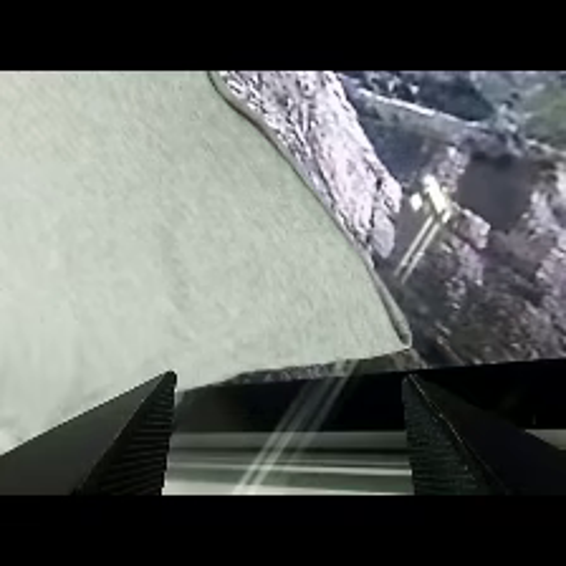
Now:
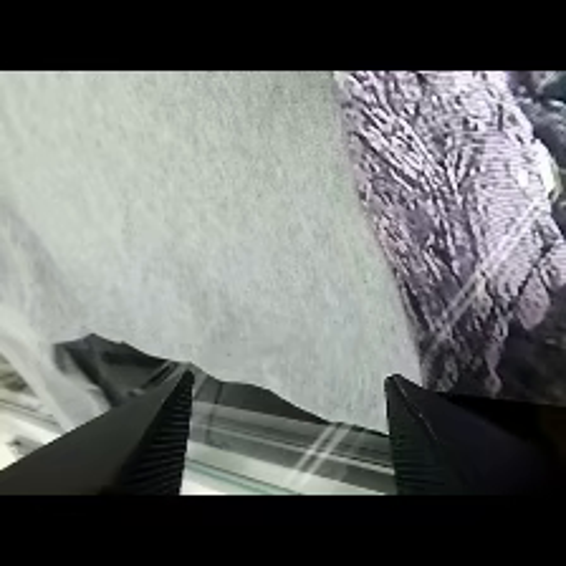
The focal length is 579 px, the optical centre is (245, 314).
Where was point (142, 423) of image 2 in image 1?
on the gripper
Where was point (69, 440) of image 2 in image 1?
on the gripper
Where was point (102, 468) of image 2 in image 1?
on the gripper
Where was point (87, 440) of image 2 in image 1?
on the gripper
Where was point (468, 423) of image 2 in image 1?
on the gripper
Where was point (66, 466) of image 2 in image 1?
on the gripper
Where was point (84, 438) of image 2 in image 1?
on the gripper
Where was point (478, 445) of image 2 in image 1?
on the gripper
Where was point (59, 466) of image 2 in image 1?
on the gripper
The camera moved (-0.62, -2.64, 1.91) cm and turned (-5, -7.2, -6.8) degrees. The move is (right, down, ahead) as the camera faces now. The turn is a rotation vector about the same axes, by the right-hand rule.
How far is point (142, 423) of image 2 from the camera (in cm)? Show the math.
In image 1: it moves with the camera, so can't triangulate
Depth ≈ 13.9 cm
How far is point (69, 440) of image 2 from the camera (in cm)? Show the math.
In image 1: it moves with the camera, so can't triangulate
Depth ≈ 12.3 cm
